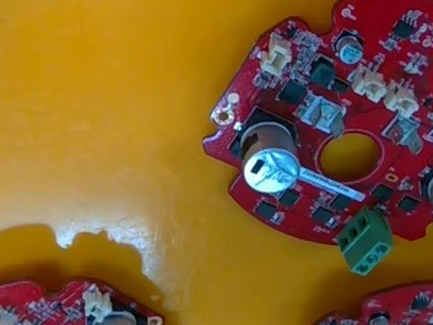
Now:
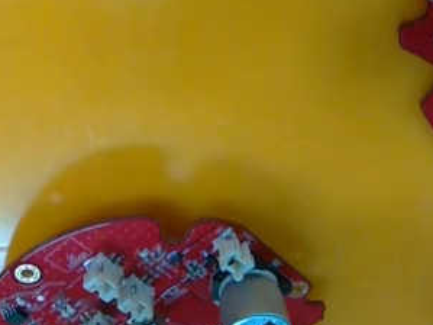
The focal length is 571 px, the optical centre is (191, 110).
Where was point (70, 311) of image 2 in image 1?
out of view
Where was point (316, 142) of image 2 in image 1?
[157, 217]
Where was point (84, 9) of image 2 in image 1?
out of view
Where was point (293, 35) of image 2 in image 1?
[130, 146]
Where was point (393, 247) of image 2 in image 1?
[225, 287]
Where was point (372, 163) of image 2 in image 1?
[200, 229]
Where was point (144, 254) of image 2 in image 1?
[32, 305]
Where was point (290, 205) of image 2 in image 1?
[144, 261]
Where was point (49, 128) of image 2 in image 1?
out of view
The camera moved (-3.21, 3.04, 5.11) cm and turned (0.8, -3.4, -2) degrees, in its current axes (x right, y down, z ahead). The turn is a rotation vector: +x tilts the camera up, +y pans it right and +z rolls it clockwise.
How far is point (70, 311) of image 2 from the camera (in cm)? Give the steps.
In image 1: out of view, so can't triangulate
Depth ≈ 14.5 cm
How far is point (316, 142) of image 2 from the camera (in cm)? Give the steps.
In image 1: (157, 217)
Lens distortion: small
With the camera's turn undone = (157, 217) rotated by (-0.8, 3.4, 2) degrees = (187, 224)
Disparity in x = 187 - 316 = -129 px
Pixels from centre = 187 - 191 = -4 px
Depth = (focal length × move right - pixels from centre × move ahead) / disparity = (571 × (-3.21) - (-4) × 5.11) / (-129) = (-1832.91 - (-20.44)) / (-129) = -1812.47 / (-129) = 14.1 cm
